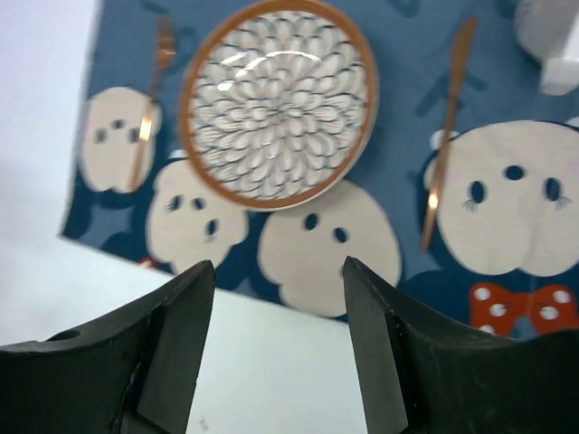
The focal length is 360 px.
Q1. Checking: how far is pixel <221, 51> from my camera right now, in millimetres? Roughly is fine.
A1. Looks like 370 millimeters.

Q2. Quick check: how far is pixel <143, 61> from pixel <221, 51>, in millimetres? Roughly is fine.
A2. That's roughly 130 millimeters.

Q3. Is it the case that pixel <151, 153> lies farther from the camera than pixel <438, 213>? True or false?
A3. True.

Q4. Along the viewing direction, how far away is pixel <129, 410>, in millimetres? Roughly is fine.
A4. Around 71 millimeters.

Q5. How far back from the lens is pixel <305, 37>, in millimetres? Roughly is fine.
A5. Roughly 347 millimeters from the viewpoint.

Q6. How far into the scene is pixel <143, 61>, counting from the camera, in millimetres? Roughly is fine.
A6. Approximately 438 millimeters.

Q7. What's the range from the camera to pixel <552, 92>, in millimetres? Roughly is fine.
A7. Estimated at 235 millimeters.

